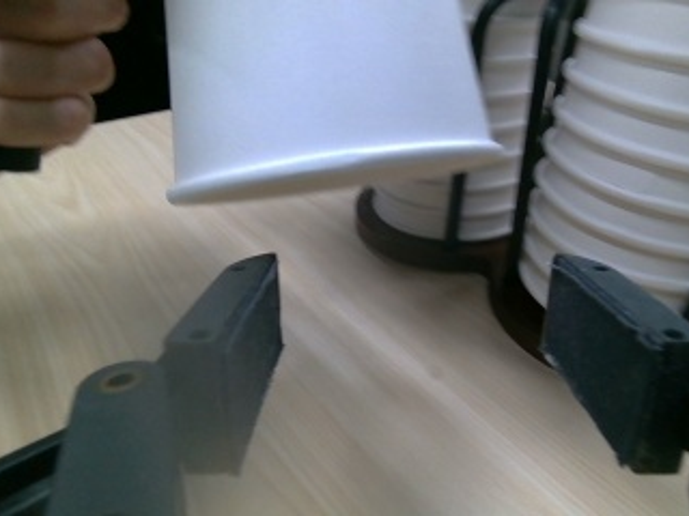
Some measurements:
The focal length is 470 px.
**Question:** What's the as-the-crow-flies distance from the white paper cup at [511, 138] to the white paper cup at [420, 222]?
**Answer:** 59 mm

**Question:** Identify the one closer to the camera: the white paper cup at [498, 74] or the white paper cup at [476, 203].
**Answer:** The white paper cup at [498, 74]

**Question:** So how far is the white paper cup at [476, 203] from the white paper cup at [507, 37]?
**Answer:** 73 mm

